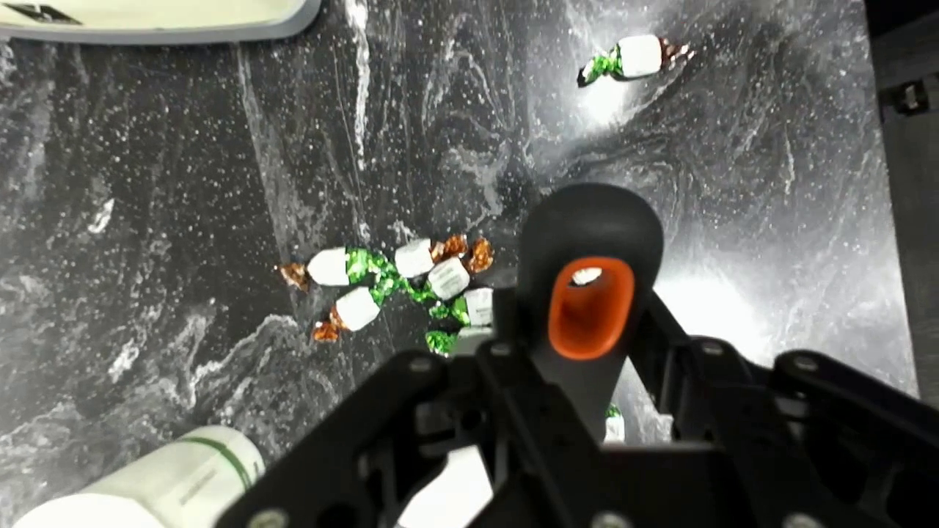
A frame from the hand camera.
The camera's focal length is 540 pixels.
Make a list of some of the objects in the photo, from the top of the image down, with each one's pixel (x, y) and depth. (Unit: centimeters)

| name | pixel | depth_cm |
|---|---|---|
| wrapped candy | [632, 56] | 29.7 |
| wrapped candy | [416, 258] | 30.9 |
| wrapped candy | [340, 265] | 31.2 |
| wrapped candy | [294, 273] | 32.3 |
| wrapped candy | [450, 276] | 31.1 |
| wrapped candy | [359, 306] | 31.6 |
| wrapped candy | [474, 308] | 31.5 |
| wrapped candy | [615, 424] | 33.0 |
| white plastic bottle | [189, 481] | 27.2 |

